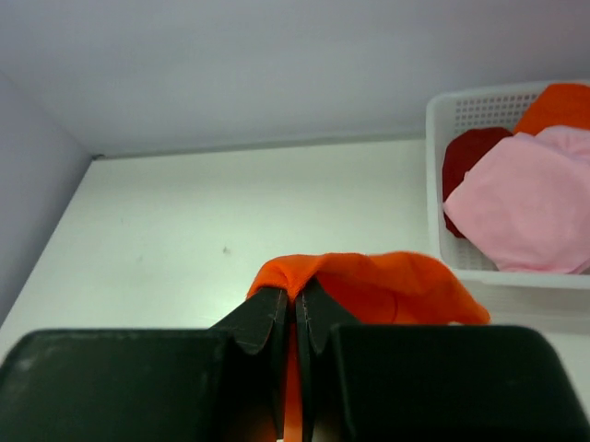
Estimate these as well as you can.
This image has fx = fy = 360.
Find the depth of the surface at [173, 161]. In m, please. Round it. 0.89 meters.
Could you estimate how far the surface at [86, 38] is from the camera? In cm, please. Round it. 68 centimeters.
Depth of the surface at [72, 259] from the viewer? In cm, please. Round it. 80 centimeters.
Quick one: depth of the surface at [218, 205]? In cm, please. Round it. 77 centimeters.
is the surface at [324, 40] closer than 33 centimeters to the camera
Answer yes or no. No.
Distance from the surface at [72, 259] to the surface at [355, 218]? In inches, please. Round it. 25 inches.
